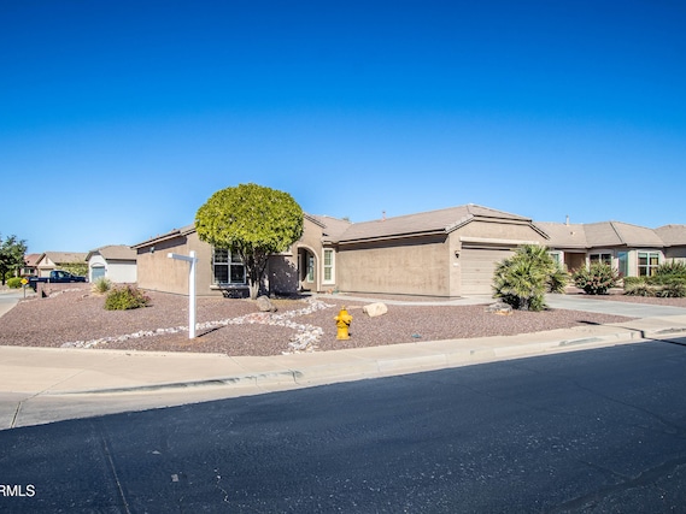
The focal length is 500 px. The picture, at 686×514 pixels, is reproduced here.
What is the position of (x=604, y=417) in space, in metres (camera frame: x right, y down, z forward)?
(3.06, 1.88, 5.89)

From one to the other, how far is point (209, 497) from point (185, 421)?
6.62 feet

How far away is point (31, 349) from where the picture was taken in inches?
401

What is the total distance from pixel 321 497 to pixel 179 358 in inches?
242

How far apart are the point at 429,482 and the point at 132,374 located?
5.50m

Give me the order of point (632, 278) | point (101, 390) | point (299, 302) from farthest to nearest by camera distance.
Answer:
1. point (632, 278)
2. point (299, 302)
3. point (101, 390)

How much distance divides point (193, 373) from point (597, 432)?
18.7 ft

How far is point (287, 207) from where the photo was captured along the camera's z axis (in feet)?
61.1

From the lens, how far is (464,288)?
21.6 m

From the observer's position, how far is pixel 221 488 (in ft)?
13.1

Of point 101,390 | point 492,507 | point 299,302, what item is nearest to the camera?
point 492,507

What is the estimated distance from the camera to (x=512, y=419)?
5782mm

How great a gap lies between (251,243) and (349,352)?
9.05m

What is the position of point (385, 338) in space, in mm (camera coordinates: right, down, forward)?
(975, 1900, 11556)

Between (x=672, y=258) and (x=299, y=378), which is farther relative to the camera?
(x=672, y=258)

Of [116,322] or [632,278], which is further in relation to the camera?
[632,278]

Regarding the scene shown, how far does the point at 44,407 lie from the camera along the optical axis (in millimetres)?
6295

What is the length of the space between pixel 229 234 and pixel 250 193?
1.72 meters

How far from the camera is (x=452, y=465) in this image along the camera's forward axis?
4457mm

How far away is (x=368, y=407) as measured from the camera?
6291 millimetres

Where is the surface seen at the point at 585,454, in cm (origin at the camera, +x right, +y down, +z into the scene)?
(228, 186, 473)

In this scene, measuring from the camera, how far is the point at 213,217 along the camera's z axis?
18130 mm

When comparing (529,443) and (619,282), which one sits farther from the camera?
(619,282)
